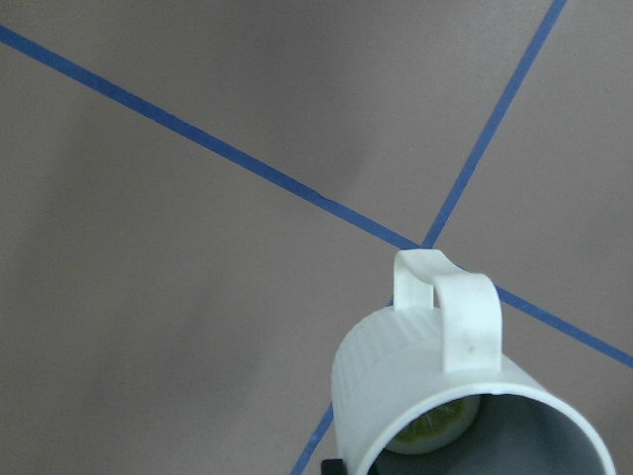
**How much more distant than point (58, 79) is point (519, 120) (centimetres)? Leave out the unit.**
5.2

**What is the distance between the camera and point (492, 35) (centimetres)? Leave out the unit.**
35.1

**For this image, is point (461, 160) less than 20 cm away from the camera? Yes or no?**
no

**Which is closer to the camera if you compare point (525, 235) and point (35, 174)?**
point (35, 174)

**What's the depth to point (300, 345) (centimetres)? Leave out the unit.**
37.8

